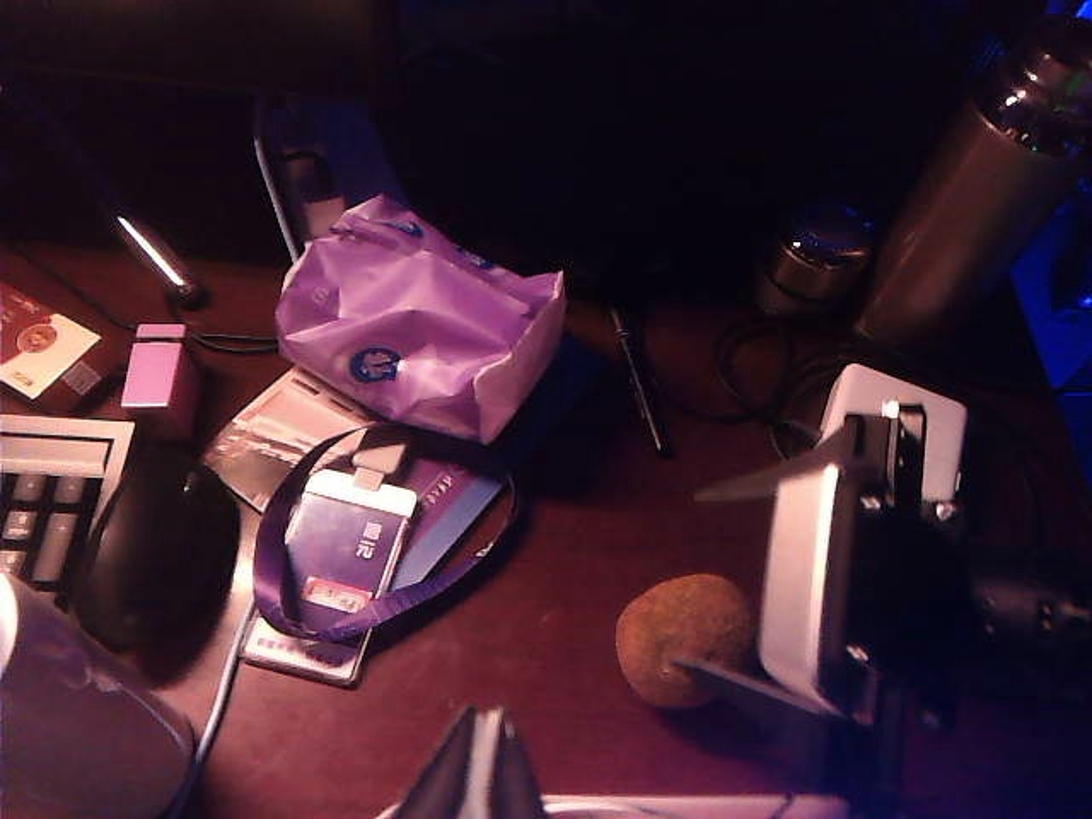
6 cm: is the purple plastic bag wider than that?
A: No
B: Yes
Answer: B
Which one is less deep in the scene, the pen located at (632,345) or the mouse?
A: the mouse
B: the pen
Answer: A
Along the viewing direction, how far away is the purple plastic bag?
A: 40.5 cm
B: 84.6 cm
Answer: A
